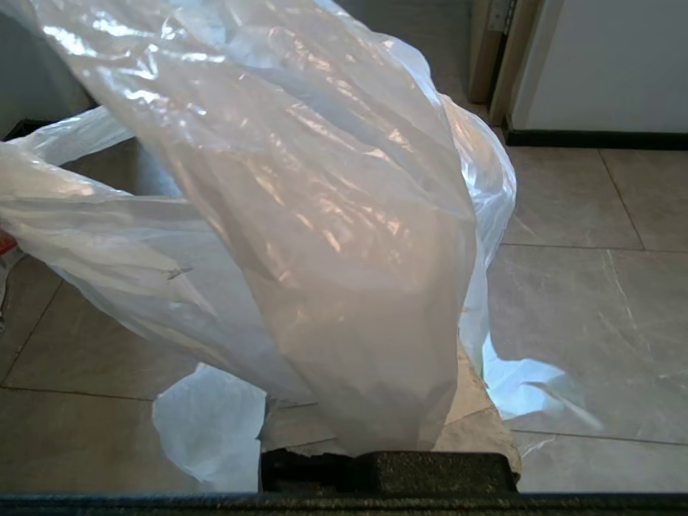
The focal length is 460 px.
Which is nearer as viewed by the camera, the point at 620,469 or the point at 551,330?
the point at 620,469

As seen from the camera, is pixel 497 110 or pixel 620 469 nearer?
pixel 620 469

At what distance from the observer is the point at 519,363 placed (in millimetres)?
820

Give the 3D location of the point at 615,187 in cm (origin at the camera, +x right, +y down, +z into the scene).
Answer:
(65.3, -17.0, 113.4)

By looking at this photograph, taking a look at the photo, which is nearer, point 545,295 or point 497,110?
point 545,295

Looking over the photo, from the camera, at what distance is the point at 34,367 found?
0.822m

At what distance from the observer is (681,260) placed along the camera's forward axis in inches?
38.50

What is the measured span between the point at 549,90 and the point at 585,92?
8.6 centimetres

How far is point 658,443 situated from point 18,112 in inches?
65.77

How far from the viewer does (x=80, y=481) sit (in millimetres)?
692

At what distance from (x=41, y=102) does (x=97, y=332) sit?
2.651 ft

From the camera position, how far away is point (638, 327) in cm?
86.9

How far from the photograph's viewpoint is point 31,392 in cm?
79.0

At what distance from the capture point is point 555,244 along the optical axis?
100.9 centimetres

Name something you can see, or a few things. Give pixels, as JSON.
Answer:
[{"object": "trash bag", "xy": [306, 216]}]

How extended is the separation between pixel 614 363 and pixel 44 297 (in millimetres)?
1103

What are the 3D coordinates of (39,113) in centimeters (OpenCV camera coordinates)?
(-88.5, -41.9, 129.4)

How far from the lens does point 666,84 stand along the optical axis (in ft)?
3.651
